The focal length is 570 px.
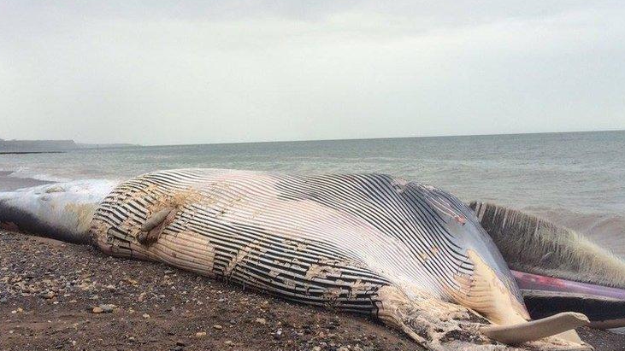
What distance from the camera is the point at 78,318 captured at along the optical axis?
414cm

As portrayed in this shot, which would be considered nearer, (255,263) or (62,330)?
(62,330)

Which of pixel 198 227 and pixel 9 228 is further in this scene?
pixel 9 228

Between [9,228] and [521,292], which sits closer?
[521,292]

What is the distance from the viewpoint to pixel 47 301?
447cm

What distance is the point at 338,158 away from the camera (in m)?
52.1

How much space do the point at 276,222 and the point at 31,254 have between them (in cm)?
283

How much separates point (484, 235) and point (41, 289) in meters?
4.13

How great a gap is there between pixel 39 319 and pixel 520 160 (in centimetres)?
3633

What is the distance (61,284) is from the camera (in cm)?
486

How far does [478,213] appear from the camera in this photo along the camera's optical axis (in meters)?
6.23

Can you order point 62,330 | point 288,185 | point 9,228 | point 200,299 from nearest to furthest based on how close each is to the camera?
point 62,330 → point 200,299 → point 288,185 → point 9,228

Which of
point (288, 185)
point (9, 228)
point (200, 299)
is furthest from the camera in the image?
point (9, 228)

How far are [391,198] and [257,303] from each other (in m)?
1.69

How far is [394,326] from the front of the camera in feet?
14.0

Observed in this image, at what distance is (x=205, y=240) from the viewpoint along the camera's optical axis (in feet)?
17.1

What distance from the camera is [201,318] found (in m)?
4.26

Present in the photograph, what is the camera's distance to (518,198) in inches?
616

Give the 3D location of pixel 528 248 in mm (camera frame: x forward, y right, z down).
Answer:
(6193, 2277, 769)

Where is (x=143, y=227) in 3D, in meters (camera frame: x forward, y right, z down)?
(5.67, -1.72, 0.53)

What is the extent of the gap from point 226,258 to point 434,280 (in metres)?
1.78

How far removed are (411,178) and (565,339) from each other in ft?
66.7

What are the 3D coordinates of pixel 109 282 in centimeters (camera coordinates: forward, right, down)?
(501, -182, 96)
